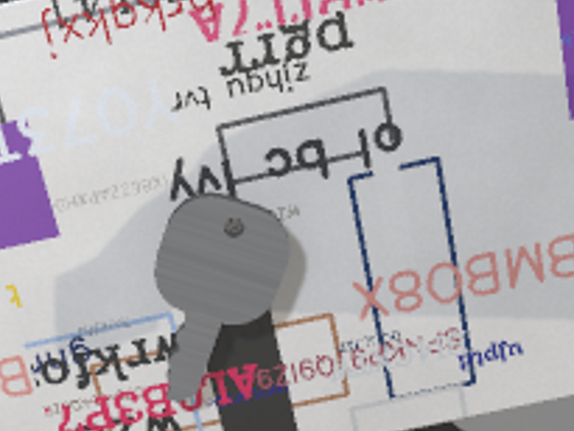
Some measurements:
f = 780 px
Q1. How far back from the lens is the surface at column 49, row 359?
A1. ~15.7 centimeters

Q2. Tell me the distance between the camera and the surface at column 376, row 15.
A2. ~14.5 centimeters

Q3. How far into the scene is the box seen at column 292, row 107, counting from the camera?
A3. ~14.8 centimeters

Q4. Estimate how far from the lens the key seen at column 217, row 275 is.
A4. ~15.2 centimeters

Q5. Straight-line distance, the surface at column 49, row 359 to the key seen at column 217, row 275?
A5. ~4.0 centimeters

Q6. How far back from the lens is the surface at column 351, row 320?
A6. ~16.2 centimeters

